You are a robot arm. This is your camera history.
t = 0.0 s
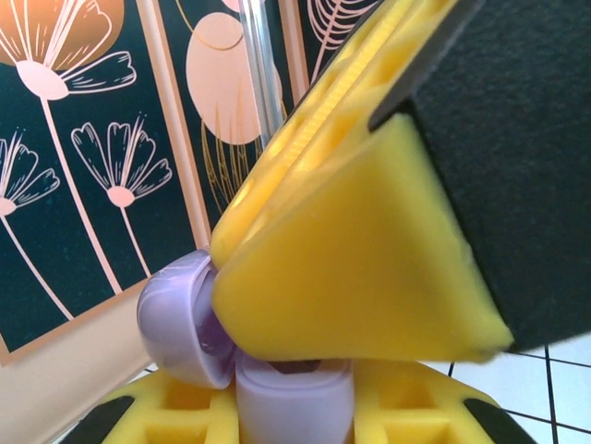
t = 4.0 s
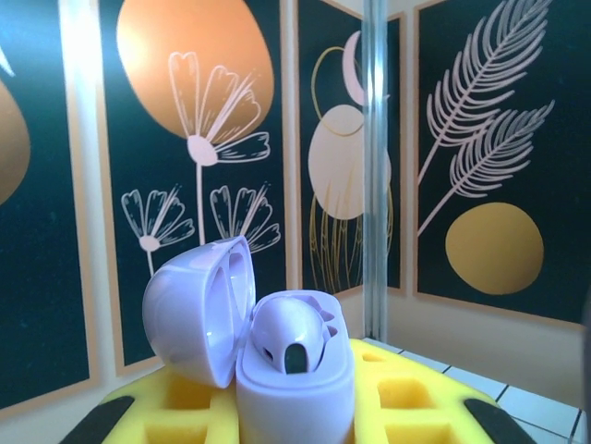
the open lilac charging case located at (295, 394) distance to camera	56 millimetres
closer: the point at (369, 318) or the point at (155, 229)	the point at (155, 229)
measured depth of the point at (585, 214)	598 millimetres
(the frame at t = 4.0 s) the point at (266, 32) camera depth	636 millimetres
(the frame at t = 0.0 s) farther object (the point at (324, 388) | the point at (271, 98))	the point at (271, 98)
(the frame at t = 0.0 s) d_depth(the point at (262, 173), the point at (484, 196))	34 millimetres
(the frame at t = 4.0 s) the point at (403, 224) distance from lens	839 millimetres
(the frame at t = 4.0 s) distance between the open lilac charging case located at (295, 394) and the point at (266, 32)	685 millimetres
